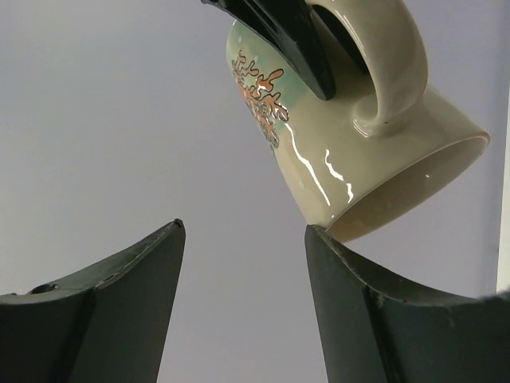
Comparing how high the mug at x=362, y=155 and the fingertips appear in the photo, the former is higher.
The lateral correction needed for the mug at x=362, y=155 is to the right.
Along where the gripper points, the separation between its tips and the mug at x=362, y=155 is 0.010m.
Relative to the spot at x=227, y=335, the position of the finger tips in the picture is higher.
